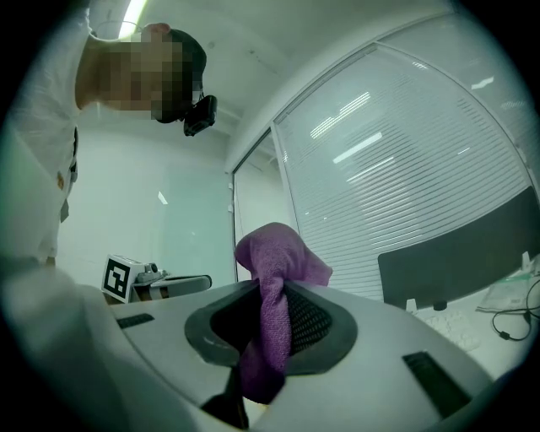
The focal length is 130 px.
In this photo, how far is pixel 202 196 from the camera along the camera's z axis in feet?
4.664

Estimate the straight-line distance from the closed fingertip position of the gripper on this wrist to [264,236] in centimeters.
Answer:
3.6

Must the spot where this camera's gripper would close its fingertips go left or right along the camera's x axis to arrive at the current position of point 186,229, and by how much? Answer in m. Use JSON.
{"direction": "left", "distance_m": 0.890}

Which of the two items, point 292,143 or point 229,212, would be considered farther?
point 229,212

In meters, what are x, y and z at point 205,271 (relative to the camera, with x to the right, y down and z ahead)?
(-0.674, 0.570, 1.162)

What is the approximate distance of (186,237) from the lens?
3.868 ft

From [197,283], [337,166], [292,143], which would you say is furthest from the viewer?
[292,143]

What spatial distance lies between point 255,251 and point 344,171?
66.4cm

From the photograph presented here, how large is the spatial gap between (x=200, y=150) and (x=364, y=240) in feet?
7.184

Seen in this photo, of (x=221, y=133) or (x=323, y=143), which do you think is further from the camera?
(x=221, y=133)

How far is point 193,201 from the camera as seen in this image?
1.346 m

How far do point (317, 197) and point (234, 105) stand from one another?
7.665 ft

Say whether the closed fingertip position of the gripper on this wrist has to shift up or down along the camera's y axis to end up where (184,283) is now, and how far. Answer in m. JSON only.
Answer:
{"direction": "down", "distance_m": 0.060}

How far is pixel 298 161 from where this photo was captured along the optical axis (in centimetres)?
83.8

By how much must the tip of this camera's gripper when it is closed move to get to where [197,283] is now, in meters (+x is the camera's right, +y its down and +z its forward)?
(-0.122, 0.065, 0.084)

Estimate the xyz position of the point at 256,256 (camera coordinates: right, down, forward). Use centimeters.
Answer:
(-1.4, 3.7, 11.3)

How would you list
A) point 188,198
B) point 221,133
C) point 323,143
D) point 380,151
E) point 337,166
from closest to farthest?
point 380,151, point 337,166, point 323,143, point 188,198, point 221,133

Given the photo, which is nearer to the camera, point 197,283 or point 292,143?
point 197,283

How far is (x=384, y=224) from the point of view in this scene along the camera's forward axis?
424 mm

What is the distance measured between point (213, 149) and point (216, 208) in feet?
3.477

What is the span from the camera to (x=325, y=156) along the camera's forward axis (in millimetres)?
680

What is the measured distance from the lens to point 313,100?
30.99 inches

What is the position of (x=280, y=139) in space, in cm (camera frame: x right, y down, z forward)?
(8.0, -67.2, 103.0)

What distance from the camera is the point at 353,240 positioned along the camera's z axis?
51.5cm

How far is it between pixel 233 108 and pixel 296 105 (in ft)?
5.229

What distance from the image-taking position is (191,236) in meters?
1.213

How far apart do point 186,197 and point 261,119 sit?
126.4 cm
